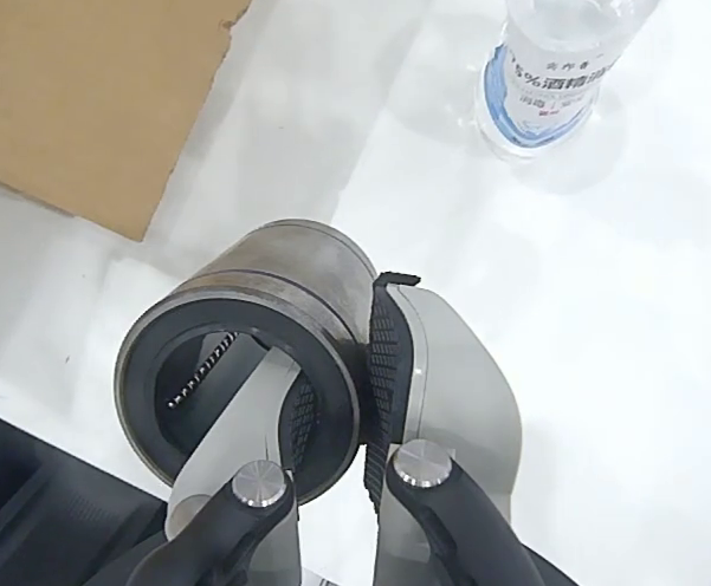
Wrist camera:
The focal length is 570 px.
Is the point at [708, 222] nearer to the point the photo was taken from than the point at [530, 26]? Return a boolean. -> false
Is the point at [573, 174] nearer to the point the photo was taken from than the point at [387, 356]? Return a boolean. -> false
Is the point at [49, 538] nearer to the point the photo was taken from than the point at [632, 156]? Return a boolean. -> false
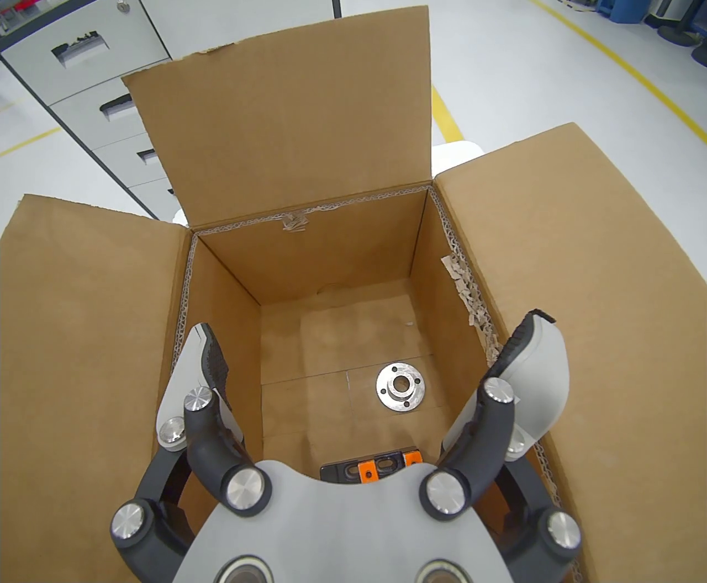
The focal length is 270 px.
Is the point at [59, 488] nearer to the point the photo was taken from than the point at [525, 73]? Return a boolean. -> true
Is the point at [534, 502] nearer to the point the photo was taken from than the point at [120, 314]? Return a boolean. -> true
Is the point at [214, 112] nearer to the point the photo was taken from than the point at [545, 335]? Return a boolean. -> false
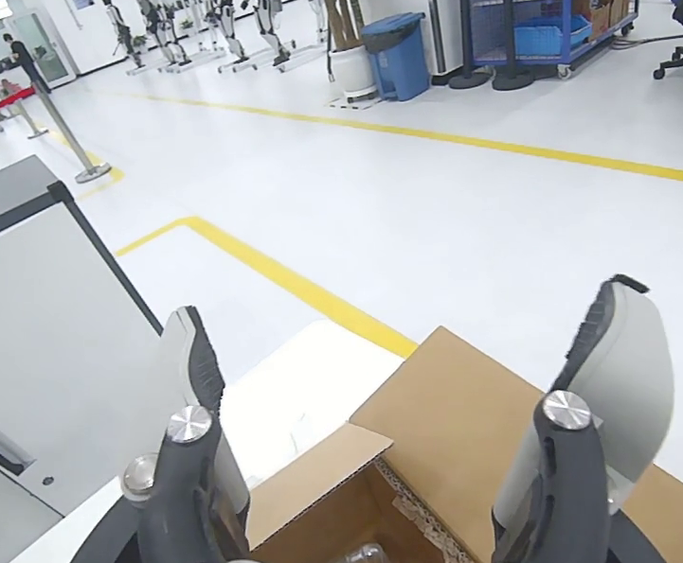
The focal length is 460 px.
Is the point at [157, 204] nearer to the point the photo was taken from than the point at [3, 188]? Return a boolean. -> false
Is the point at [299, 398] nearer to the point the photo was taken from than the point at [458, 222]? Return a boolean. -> true
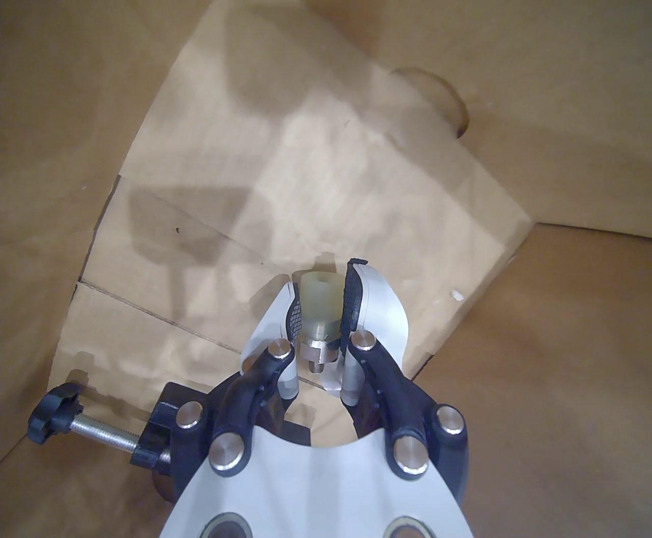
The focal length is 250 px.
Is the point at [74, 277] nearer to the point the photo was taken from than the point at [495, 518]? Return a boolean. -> false
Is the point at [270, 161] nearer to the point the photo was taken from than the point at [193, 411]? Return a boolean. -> false
